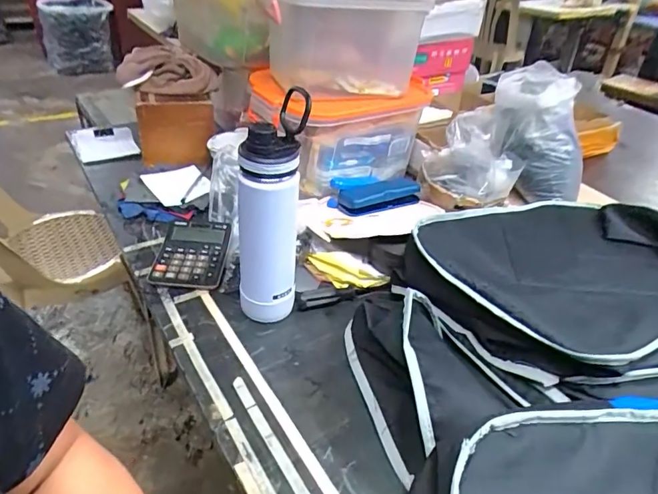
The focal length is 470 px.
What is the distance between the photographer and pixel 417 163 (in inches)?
39.21

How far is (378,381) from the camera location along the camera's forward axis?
0.572 metres

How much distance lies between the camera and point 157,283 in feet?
2.246

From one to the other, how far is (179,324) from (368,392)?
27.0 centimetres

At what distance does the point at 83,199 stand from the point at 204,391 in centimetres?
225.0

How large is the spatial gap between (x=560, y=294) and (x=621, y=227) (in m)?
0.262

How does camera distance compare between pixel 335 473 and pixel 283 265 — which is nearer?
pixel 335 473

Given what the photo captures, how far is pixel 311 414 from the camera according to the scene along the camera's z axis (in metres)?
0.533

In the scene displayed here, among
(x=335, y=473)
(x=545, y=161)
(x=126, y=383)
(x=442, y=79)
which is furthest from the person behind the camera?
(x=126, y=383)

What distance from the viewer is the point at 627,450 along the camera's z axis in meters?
0.373

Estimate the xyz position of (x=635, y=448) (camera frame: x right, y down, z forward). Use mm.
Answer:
(246, 161, 376)

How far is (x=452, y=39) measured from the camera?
116.1cm

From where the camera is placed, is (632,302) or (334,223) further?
(334,223)

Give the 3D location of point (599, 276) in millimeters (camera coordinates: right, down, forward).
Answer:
(342, 37, 593)

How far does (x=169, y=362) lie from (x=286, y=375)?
104.6cm

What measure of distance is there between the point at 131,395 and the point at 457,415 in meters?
1.257

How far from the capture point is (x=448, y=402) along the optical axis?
465 millimetres

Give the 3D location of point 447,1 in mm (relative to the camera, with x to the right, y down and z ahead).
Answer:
(278, -575, 1098)

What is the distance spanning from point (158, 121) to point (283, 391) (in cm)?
63.4

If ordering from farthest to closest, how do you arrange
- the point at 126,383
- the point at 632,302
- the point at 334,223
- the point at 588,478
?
1. the point at 126,383
2. the point at 334,223
3. the point at 632,302
4. the point at 588,478

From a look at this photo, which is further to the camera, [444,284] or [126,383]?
[126,383]

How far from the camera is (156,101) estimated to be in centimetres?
90.4

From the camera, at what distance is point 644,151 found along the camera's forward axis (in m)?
1.188
